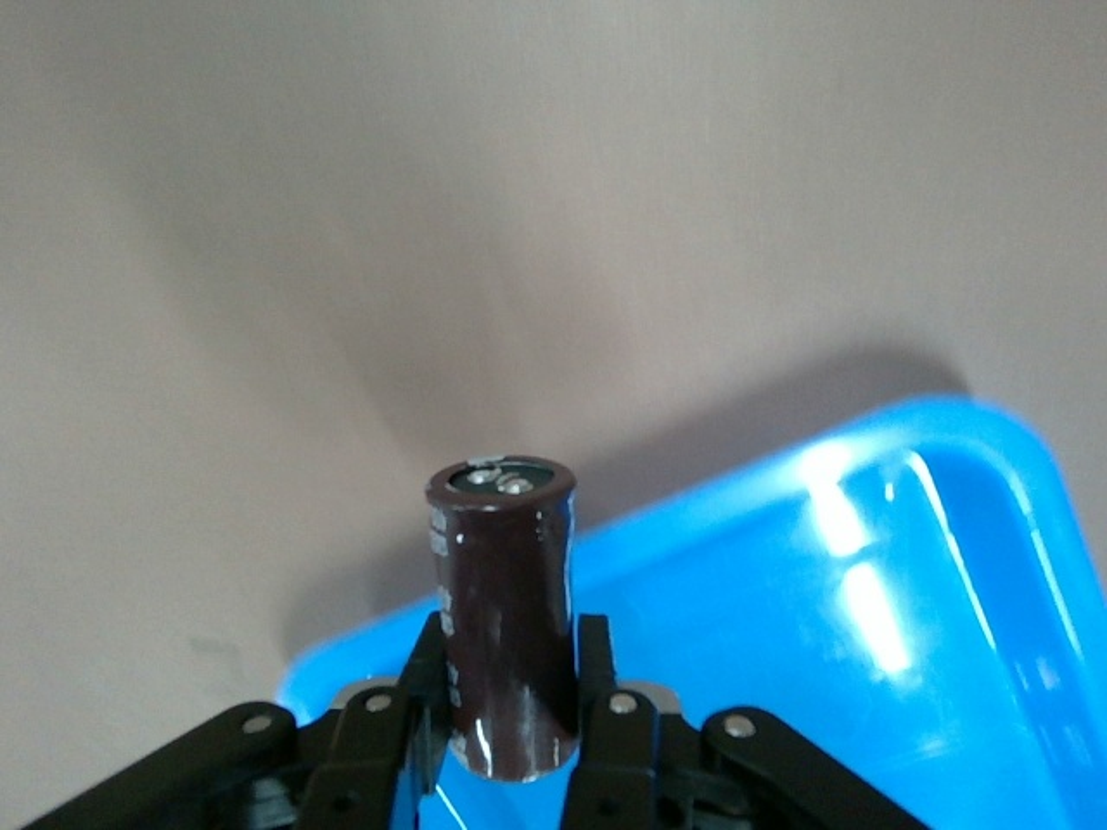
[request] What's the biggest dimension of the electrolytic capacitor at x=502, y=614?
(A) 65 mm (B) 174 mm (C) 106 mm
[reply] (A) 65 mm
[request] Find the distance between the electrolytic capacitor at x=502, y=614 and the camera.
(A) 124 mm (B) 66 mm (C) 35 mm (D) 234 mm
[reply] (A) 124 mm
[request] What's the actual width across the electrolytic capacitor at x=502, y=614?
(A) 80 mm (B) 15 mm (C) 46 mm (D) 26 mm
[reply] (D) 26 mm
